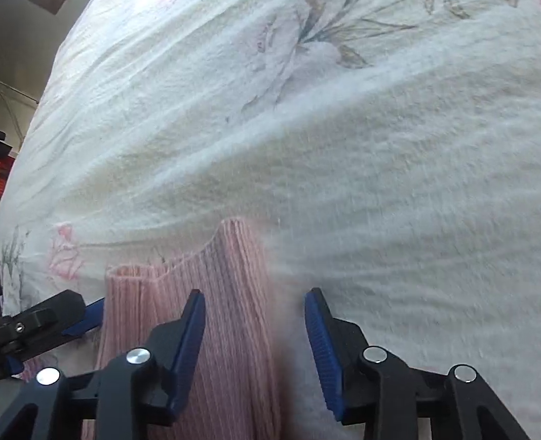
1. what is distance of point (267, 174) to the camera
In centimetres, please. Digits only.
14.3
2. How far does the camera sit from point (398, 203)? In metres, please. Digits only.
0.103
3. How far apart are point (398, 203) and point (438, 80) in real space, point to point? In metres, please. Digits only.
0.052
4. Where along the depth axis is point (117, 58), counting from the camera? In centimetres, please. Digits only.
32.4
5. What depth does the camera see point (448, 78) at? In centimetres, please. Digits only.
9.6
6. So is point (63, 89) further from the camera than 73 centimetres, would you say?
no
